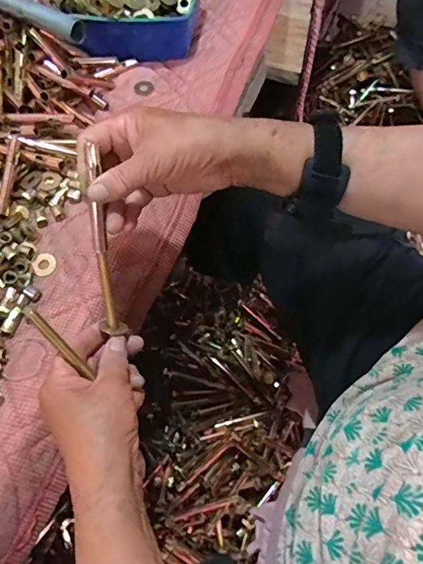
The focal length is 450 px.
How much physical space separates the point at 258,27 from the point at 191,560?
2.491ft

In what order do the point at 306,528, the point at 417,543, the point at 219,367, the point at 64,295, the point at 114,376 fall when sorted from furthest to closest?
1. the point at 219,367
2. the point at 64,295
3. the point at 306,528
4. the point at 114,376
5. the point at 417,543

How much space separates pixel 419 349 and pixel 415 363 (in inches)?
0.66

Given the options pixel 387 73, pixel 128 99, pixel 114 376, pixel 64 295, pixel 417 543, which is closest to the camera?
pixel 417 543

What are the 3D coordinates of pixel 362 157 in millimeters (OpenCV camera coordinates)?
(114, -95, 341)

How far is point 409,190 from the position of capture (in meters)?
0.340

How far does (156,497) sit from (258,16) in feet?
2.307

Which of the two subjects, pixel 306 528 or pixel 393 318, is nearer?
pixel 306 528

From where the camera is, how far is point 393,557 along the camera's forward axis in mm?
267

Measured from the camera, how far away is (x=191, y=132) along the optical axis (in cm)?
33.4

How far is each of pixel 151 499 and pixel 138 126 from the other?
1.723 feet

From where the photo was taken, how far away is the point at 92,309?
427mm

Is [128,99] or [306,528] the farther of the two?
[128,99]

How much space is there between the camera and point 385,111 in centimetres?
103.8

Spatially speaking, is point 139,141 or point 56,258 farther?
point 56,258

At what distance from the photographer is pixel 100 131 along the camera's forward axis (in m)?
0.348

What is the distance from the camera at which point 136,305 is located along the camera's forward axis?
478 mm

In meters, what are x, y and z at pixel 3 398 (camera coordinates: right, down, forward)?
(-0.178, 0.099, 0.384)

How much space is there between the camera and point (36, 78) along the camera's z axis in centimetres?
53.5

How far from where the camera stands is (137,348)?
0.383m

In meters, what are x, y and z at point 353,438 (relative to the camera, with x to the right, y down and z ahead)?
(0.118, 0.130, 0.373)

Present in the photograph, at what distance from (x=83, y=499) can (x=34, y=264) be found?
0.802 ft

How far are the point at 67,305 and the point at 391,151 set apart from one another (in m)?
0.312
